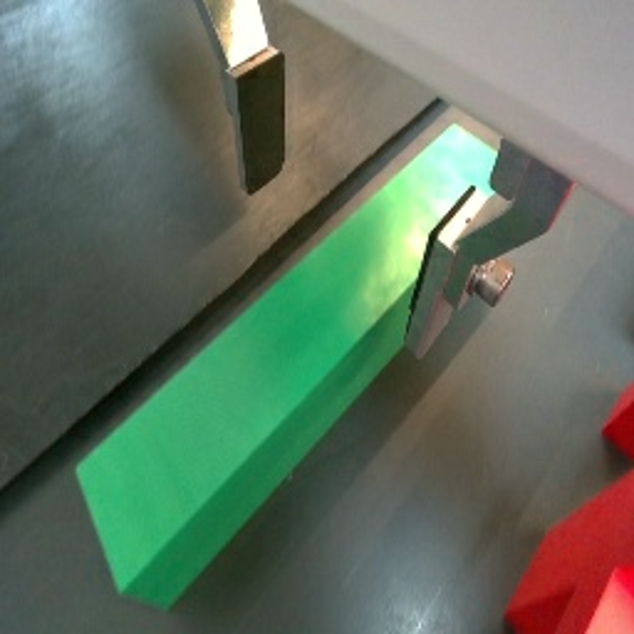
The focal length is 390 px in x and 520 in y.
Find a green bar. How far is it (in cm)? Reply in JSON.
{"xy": [174, 484], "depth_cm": 12.3}
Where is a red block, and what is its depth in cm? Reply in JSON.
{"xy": [620, 427], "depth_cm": 15.2}
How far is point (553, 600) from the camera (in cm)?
10.6
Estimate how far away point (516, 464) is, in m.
0.16
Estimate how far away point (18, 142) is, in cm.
15.6
